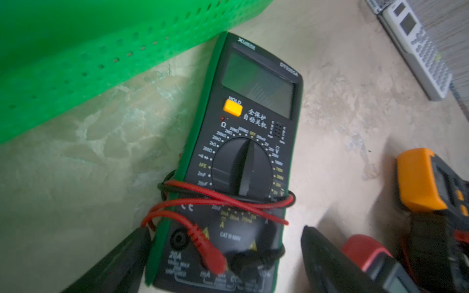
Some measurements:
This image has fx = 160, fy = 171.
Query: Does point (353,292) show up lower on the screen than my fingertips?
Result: yes
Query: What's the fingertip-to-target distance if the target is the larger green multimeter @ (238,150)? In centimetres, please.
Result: 4.8
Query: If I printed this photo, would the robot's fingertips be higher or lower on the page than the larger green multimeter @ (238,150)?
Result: lower
